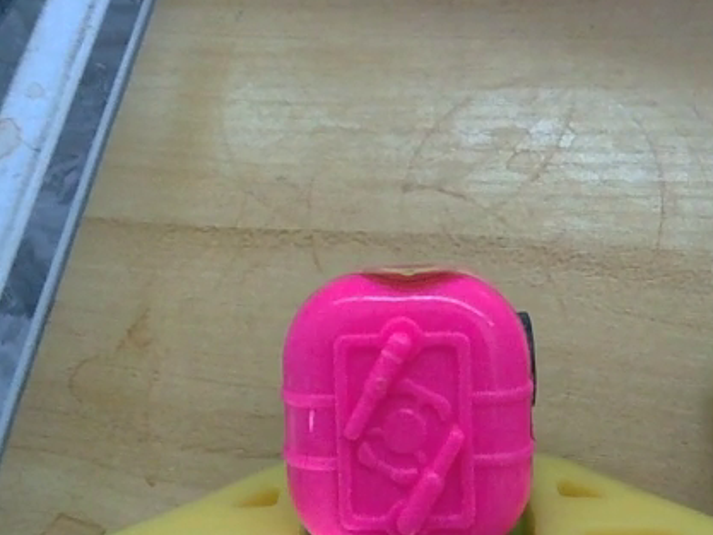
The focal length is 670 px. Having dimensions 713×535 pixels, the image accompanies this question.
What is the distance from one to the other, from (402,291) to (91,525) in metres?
0.079

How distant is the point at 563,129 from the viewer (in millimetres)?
123

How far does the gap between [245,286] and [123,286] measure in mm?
24

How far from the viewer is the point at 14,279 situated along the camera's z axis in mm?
125

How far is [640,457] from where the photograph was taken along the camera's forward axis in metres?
0.101

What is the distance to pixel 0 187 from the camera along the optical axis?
0.112 metres

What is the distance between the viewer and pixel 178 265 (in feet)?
0.423

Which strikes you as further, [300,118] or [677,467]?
[300,118]

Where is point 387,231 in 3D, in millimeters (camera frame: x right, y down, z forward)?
(6, -7, 123)

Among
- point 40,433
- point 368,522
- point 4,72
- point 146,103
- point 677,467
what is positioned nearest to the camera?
point 368,522

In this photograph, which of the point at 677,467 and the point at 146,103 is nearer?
the point at 677,467

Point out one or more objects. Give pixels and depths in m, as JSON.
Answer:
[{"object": "pink-topped car", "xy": [407, 421], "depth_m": 0.065}]

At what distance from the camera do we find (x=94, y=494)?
11.7 cm

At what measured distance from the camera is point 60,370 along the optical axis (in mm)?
126

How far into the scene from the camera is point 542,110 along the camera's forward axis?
0.412 ft

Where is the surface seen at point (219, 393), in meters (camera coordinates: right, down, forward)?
(-0.023, 0.022, 0.118)

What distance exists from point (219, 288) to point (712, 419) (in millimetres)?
87

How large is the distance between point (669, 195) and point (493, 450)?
0.235 ft
